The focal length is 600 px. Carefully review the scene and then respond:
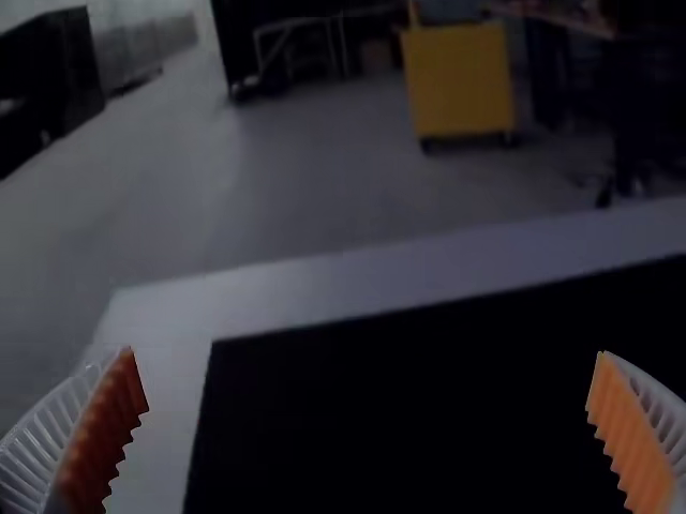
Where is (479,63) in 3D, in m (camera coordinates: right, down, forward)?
(0.689, -1.279, 3.461)

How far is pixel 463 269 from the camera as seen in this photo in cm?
96.9

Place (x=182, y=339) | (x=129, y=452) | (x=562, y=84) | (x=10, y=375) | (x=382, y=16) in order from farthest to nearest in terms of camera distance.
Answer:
(x=382, y=16) → (x=562, y=84) → (x=10, y=375) → (x=182, y=339) → (x=129, y=452)

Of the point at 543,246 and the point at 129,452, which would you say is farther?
the point at 543,246

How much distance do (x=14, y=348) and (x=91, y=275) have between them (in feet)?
2.47

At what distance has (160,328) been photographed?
0.94 m

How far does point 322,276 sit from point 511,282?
0.32 meters

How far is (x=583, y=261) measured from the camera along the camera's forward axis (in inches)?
36.45

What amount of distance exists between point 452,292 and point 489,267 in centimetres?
9.8

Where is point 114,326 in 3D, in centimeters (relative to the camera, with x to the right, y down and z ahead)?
(-45.7, 10.4, 96.6)

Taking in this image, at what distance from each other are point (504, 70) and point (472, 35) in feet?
0.99

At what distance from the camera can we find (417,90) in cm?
358.2

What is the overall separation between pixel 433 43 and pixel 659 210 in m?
2.68

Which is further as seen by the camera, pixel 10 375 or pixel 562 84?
pixel 562 84

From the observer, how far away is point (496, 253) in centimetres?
100.3

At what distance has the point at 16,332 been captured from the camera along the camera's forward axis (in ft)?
9.01

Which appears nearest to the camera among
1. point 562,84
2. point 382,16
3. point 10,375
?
point 10,375

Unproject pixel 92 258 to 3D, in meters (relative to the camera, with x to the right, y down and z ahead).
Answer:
(-1.782, -0.059, 3.432)

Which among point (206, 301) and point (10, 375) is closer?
point (206, 301)

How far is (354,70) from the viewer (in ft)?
19.68

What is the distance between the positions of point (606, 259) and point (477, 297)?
0.806ft

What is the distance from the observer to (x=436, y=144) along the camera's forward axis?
13.591ft

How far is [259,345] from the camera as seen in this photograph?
84.6 centimetres
